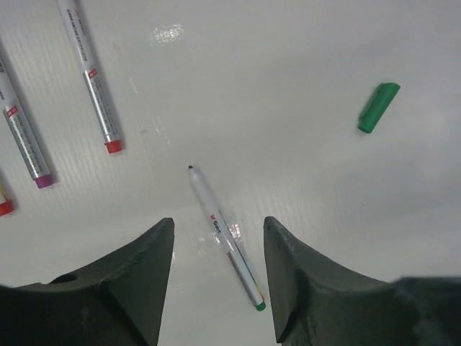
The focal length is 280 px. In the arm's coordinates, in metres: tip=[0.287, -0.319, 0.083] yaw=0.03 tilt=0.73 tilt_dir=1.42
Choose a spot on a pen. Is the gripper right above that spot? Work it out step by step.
Pen: pixel (205, 196)
Going straight down, the gripper lands at: (209, 200)
Offset right in the picture: about -0.003 m
Offset up in the picture: about 0.003 m
Picture right, in the arm's axes = (cos(yaw), sin(yaw)) = (cos(0.03), sin(0.03)) = (1.000, 0.030)
Picture up, in the arm's axes = (-sin(yaw), cos(yaw)) = (-0.030, 1.000)
Move = offset right * picture right + offset up * picture up = -0.003 * (1.000, 0.030) + 0.003 * (-0.030, 1.000) = (-0.003, 0.003) m
Target = tip + move = (0.287, -0.319) + (-0.003, 0.003) = (0.284, -0.316) m
Length of the move = sqrt((-0.003)^2 + 0.003^2) = 0.004 m
Lined up (within 0.02 m)? 0.004 < 0.02, so yes
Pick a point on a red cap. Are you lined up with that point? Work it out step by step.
Red cap: pixel (114, 147)
Going straight down, the gripper lands at: (209, 200)
Offset right in the picture: about -0.064 m
Offset up in the picture: about 0.039 m
Picture right, in the arm's axes = (cos(yaw), sin(yaw)) = (cos(0.03), sin(0.03)) = (1.000, 0.030)
Picture up, in the arm's axes = (-sin(yaw), cos(yaw)) = (-0.030, 1.000)
Move = offset right * picture right + offset up * picture up = -0.064 * (1.000, 0.030) + 0.039 * (-0.030, 1.000) = (-0.065, 0.037) m
Target = tip + move = (0.287, -0.319) + (-0.065, 0.037) = (0.222, -0.282) m
Length of the move = sqrt((-0.065)^2 + 0.037^2) = 0.075 m
Lined up (within 0.02 m)? 0.075 >= 0.02, so no
